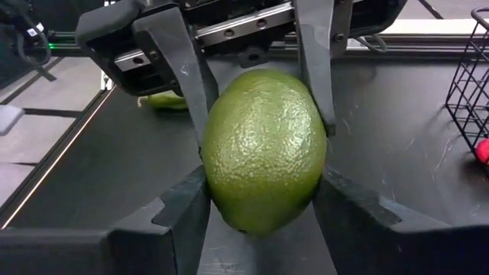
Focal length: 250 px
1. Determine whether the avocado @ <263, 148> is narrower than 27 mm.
no
